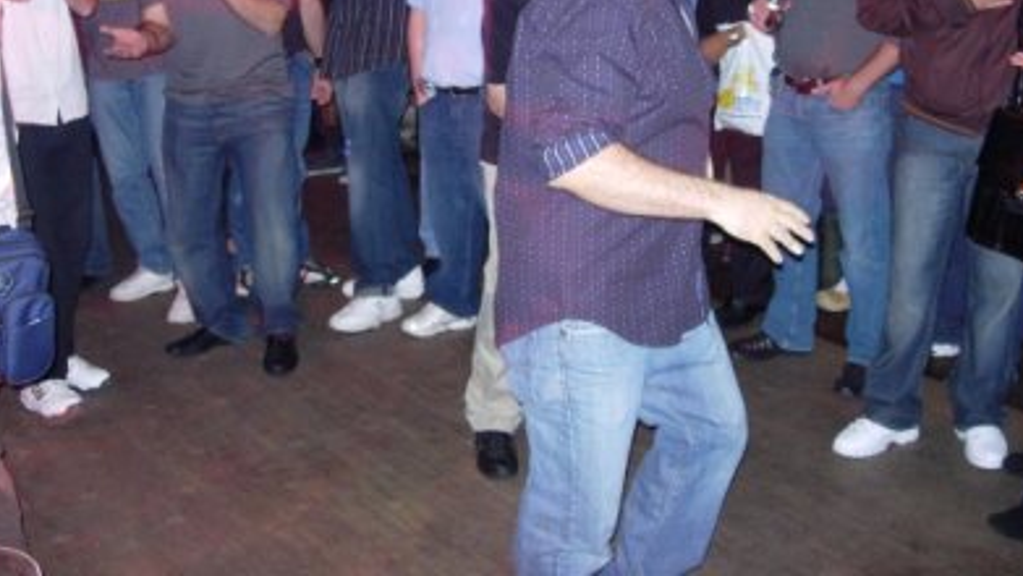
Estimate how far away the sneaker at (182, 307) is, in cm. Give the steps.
Edge pixels: (180, 285), (180, 325)
True size across the line of sight ≈ 15.1 cm
Size in pixels = 325 - 285 = 40 px
Focal length ≈ 1290 px
Distance = focal length × true size / size in pixels = 1290 × 15.1 / 40 = 487.0 cm
